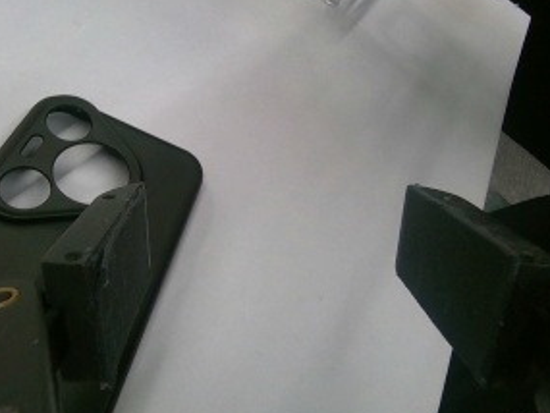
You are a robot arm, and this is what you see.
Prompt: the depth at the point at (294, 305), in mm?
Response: 184 mm

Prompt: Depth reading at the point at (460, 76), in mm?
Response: 351 mm

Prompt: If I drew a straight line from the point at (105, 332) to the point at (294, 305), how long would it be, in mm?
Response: 121 mm

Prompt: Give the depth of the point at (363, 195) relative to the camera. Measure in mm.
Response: 237 mm

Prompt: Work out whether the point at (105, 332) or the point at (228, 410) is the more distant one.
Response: The point at (228, 410)

